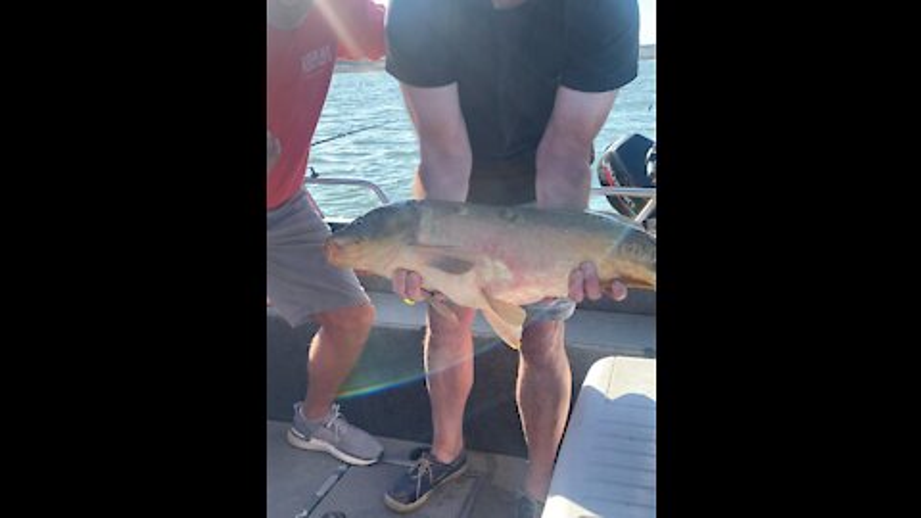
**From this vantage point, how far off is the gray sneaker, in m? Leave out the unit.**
3.26

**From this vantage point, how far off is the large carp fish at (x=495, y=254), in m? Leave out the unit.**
2.39

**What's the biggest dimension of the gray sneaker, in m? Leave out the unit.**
0.28

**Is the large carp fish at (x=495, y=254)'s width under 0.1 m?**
no

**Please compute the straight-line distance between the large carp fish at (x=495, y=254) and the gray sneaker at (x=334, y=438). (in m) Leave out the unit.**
1.12

